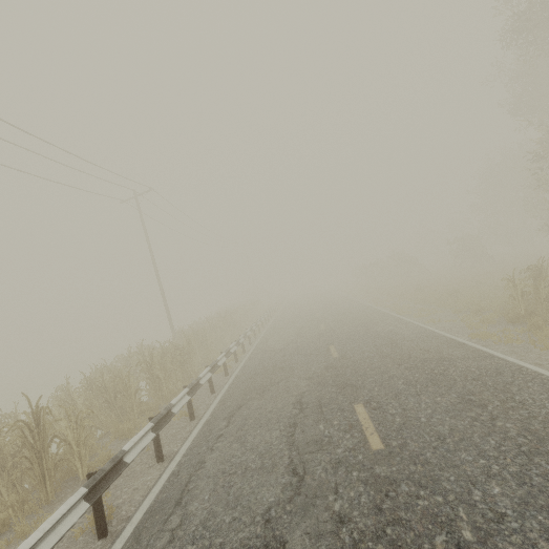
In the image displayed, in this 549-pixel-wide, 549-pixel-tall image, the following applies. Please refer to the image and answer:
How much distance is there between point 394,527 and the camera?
3.63 metres

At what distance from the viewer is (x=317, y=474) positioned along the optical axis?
4845 mm

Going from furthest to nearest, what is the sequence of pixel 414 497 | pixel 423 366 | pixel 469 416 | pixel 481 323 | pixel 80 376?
pixel 80 376
pixel 481 323
pixel 423 366
pixel 469 416
pixel 414 497

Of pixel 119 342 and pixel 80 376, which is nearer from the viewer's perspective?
pixel 80 376

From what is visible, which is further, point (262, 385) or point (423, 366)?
point (262, 385)

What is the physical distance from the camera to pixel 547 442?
14.8 feet

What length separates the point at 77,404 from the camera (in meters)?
10.7

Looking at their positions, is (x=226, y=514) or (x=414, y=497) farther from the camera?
(x=226, y=514)

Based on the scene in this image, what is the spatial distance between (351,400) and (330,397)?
0.59 meters

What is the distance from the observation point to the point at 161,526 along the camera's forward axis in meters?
4.62

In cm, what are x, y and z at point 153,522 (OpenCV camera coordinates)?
(-168, 341, 477)

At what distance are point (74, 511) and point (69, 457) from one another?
3314mm

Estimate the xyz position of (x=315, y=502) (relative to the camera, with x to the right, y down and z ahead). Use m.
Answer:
(0.49, 2.79, 4.29)

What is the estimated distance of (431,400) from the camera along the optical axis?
251 inches

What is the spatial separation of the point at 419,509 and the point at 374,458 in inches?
45.1

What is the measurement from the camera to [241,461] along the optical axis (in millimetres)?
5778

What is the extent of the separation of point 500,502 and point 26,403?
24435mm

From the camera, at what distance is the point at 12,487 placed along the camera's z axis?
6920 millimetres

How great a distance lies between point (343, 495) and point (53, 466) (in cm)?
549

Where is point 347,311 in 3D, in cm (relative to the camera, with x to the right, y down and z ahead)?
(468, 230, 2185)

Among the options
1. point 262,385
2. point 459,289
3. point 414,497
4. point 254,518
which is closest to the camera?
point 414,497

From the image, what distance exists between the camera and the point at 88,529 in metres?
5.25
